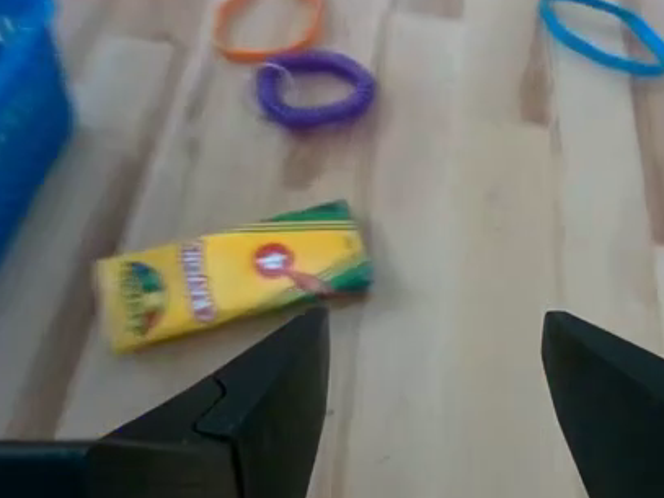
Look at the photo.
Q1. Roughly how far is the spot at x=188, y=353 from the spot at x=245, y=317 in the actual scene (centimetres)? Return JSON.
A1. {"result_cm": 2.4}

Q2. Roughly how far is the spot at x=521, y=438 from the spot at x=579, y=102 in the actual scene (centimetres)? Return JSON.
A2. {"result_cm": 16.6}

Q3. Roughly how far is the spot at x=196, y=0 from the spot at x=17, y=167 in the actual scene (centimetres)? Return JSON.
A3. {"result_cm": 13.0}

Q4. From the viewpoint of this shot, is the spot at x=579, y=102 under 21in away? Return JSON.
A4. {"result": true}

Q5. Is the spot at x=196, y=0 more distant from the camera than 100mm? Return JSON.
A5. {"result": true}

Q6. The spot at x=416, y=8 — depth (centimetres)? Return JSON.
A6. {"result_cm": 27.8}

